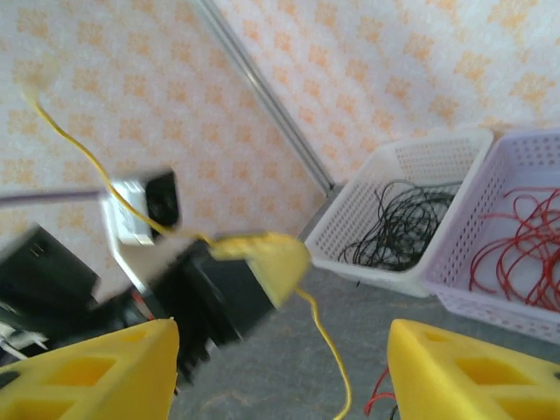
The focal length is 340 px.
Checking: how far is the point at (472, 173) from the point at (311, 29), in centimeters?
42.3 centimeters
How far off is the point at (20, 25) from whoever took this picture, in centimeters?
62.5 centimeters
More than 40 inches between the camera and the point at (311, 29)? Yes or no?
No
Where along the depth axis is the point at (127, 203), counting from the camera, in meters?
0.203 meters
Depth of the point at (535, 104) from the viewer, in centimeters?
53.5 centimeters
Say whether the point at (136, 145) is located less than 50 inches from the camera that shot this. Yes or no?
Yes
